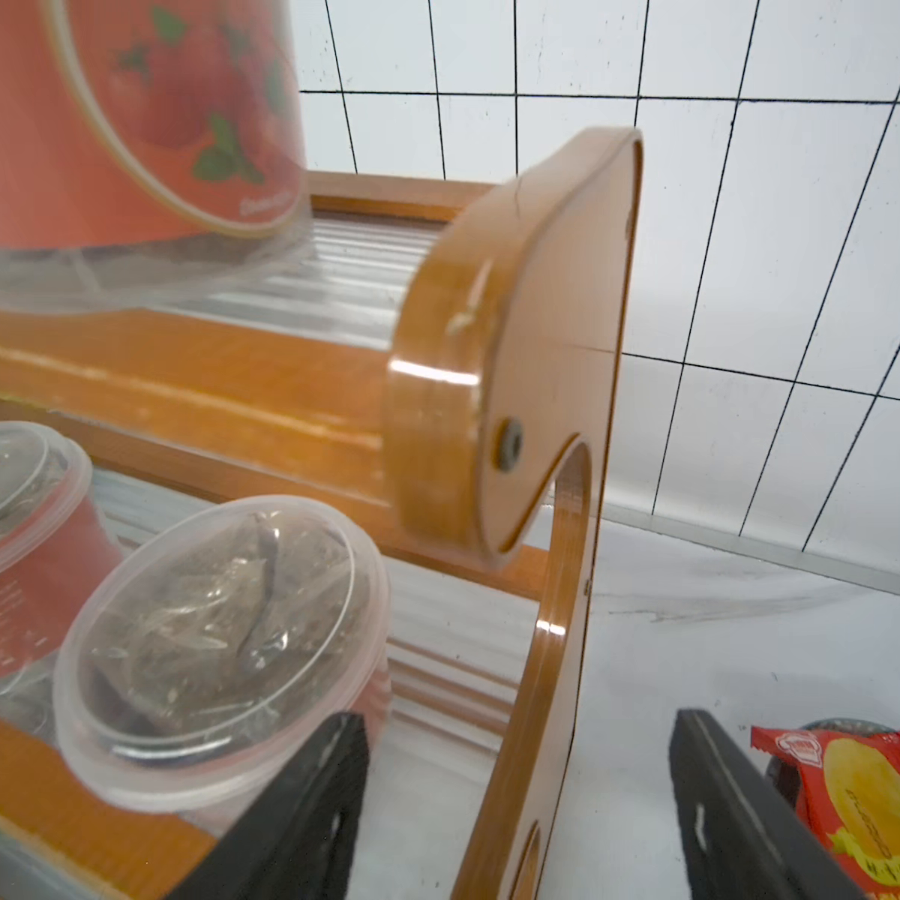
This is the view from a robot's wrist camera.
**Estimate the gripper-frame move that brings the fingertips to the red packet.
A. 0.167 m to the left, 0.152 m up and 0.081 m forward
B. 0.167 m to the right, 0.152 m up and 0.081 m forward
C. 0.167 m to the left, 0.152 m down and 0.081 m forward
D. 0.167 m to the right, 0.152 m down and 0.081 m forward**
D

